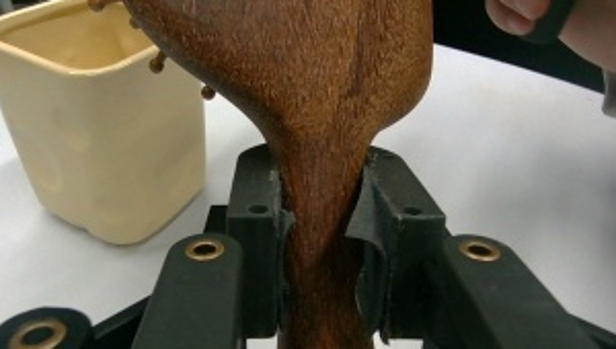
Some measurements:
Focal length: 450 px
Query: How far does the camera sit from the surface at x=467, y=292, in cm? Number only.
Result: 6.5
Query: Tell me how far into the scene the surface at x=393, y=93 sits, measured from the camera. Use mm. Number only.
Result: 101
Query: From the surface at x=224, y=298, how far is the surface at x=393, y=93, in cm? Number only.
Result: 6.1
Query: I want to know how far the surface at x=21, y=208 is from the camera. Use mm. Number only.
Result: 258
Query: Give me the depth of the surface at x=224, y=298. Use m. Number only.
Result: 0.063
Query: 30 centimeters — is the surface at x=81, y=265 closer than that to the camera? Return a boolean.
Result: true
